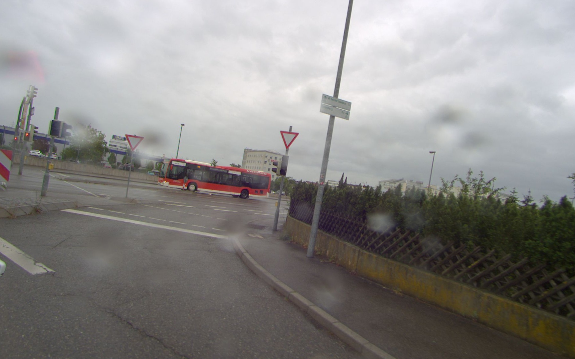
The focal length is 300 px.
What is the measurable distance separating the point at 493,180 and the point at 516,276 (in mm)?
5667

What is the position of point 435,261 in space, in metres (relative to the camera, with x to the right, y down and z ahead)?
(2.39, 1.28, 4.83)

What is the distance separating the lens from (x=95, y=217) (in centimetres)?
866

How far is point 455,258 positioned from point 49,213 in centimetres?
957

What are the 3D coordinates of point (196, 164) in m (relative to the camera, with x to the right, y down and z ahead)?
(-9.12, -1.42, 30.43)

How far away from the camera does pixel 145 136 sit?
14.5m

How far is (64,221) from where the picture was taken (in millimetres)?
7524

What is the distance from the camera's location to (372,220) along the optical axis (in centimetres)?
622

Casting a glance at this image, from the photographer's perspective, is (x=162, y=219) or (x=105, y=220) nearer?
(x=105, y=220)

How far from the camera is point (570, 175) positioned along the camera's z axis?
7191mm

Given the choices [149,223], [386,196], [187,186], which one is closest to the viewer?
[386,196]

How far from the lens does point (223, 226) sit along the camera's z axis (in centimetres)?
1159

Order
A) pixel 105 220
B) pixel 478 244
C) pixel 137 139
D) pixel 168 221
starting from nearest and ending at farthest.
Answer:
1. pixel 478 244
2. pixel 105 220
3. pixel 168 221
4. pixel 137 139

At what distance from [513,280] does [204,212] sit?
1383cm

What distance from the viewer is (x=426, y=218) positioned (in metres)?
5.11

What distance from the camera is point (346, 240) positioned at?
693 cm

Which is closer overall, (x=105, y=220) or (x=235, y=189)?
(x=105, y=220)

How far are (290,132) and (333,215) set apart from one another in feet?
19.6

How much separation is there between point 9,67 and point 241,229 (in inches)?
354

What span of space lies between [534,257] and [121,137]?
15247mm

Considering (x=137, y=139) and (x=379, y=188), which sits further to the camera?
(x=137, y=139)

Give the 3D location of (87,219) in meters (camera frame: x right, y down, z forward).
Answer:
(-5.44, 1.04, 8.25)

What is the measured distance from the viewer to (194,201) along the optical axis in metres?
21.2
